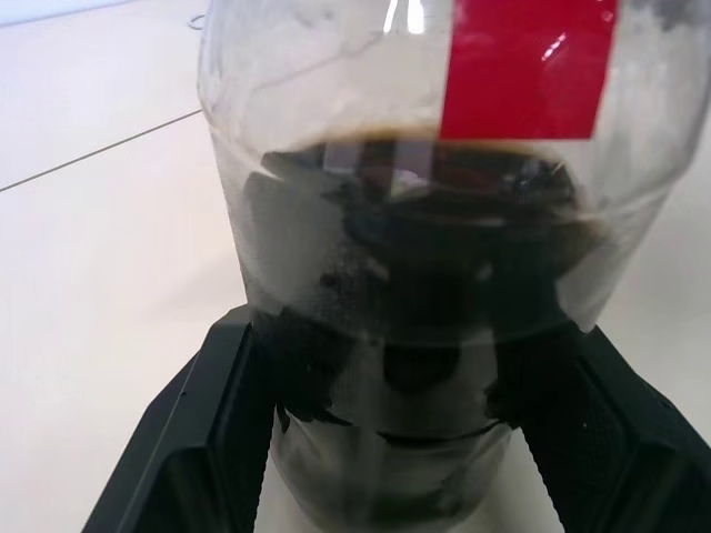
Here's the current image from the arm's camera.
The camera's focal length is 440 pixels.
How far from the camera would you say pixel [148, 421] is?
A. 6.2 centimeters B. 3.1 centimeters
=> A.
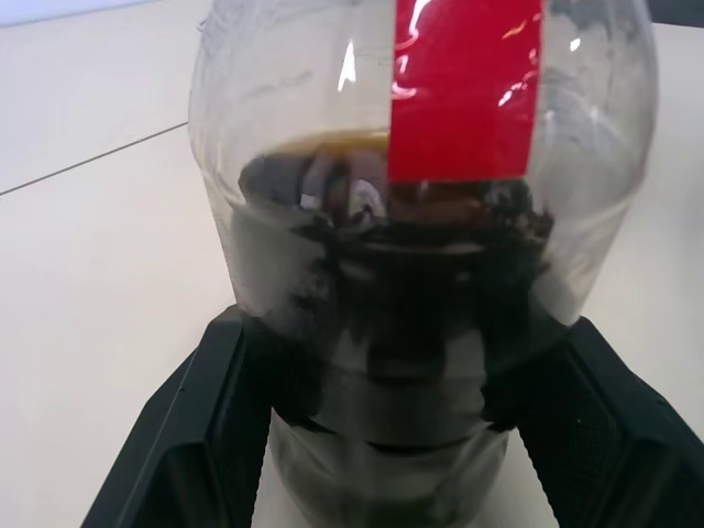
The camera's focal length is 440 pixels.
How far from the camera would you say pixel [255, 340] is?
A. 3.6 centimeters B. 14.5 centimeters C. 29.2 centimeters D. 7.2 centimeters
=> D.
